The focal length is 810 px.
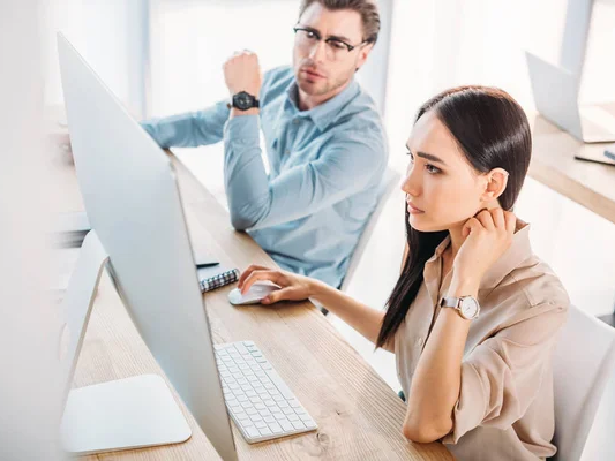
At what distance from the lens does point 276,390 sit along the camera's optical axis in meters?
1.36

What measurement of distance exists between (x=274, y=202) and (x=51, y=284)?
5.03 ft

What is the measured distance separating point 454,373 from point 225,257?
2.44 ft

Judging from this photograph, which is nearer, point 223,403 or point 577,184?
point 223,403

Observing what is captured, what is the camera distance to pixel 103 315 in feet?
5.14

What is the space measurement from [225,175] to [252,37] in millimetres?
1921

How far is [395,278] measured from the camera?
11.1ft

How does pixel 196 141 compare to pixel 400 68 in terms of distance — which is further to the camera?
pixel 400 68

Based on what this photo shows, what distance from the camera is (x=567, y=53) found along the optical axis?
13.9 feet

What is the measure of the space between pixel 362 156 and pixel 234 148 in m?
0.33

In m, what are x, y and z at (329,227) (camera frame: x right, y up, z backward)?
(0.06, 0.01, -2.19)

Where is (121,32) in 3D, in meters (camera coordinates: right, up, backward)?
(-0.80, 0.85, -3.52)

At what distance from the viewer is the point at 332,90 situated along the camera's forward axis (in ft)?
7.21

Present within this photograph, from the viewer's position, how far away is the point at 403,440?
1265 mm

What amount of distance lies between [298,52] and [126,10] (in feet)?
5.13

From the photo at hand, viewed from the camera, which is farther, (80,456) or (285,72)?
(285,72)

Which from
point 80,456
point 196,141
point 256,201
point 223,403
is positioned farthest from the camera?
point 196,141

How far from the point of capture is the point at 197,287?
83 cm

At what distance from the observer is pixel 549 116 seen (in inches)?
114

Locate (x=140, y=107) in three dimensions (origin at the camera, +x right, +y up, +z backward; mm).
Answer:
(-759, 558, -3702)

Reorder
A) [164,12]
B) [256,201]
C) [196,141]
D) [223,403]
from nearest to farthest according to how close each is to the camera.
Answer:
[223,403], [256,201], [196,141], [164,12]

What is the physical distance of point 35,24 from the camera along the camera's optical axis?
422mm

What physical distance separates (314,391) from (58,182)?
940 mm
